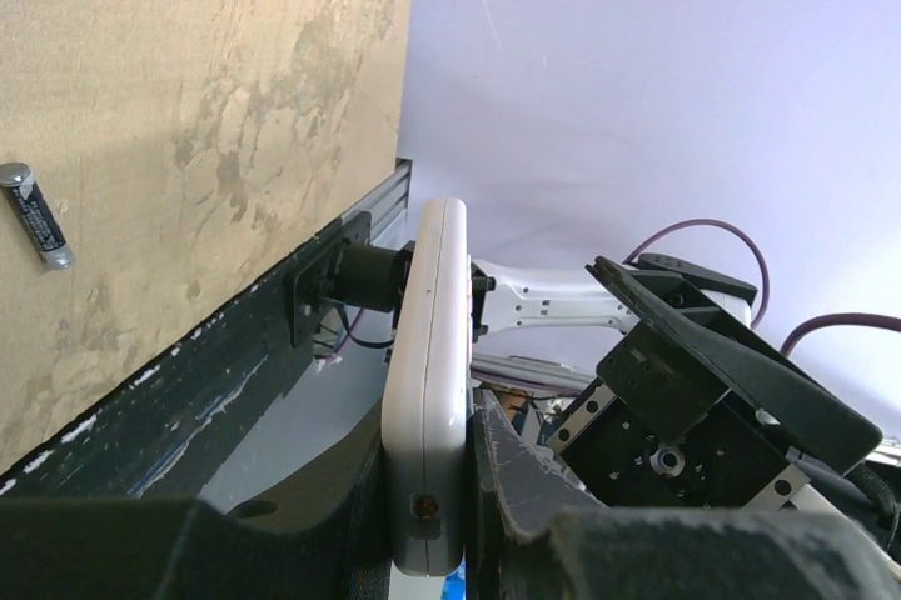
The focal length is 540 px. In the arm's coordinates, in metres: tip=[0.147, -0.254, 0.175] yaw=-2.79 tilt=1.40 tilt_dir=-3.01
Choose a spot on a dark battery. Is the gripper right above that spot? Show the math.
Dark battery: at (36, 216)
Where the gripper would land: left of the picture
Offset right in the picture: about 0.043 m
Offset up in the picture: about -0.014 m
Picture right, in the arm's axes = (cos(yaw), sin(yaw)) = (cos(-2.79), sin(-2.79)) = (-0.939, -0.344)
Picture up, in the arm's axes = (-sin(yaw), cos(yaw)) = (0.344, -0.939)
Move = offset right * picture right + offset up * picture up = 0.043 * (-0.939, -0.344) + (-0.014) * (0.344, -0.939) = (-0.045, -0.002) m
Goal = tip + move = (0.147, -0.254) + (-0.045, -0.002) = (0.102, -0.256) m
Distance to move = sqrt((-0.045)^2 + (-0.002)^2) = 0.045 m
Lined up (within 0.02 m)? 0.045 >= 0.02, so no
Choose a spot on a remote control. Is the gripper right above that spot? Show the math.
Remote control: at (428, 376)
Where the gripper would land: left of the picture
Offset right in the picture: about -0.012 m (as if seen from straight overhead; perspective puts the point's pixel right of the landing spot)
Offset up in the picture: about 0.043 m
Picture right, in the arm's axes = (cos(yaw), sin(yaw)) = (cos(-2.79), sin(-2.79)) = (-0.939, -0.344)
Picture up, in the arm's axes = (-sin(yaw), cos(yaw)) = (0.344, -0.939)
Move = offset right * picture right + offset up * picture up = -0.012 * (-0.939, -0.344) + 0.043 * (0.344, -0.939) = (0.026, -0.036) m
Goal = tip + move = (0.147, -0.254) + (0.026, -0.036) = (0.173, -0.290) m
Distance to move = sqrt(0.026^2 + (-0.036)^2) = 0.044 m
Lined up (within 0.02 m)? 0.044 >= 0.02, so no
